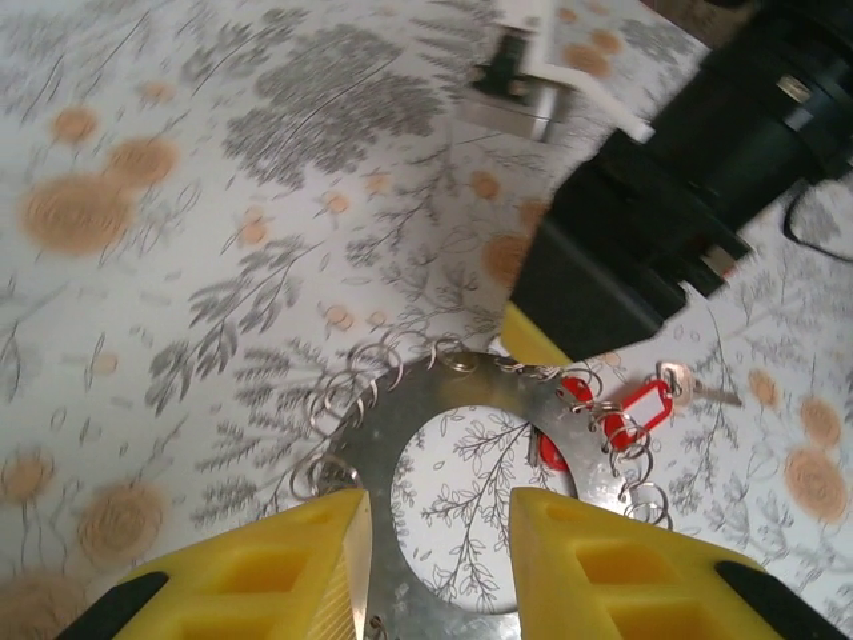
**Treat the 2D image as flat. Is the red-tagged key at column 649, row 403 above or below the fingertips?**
above

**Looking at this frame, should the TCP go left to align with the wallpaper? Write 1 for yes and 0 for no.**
1

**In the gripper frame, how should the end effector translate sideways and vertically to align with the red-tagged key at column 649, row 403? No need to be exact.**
right by 0.11 meters, then down by 0.08 meters

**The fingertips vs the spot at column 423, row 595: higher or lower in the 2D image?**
higher

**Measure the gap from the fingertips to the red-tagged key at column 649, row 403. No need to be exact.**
0.21 meters

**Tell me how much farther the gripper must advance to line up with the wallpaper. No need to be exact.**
0.20 meters

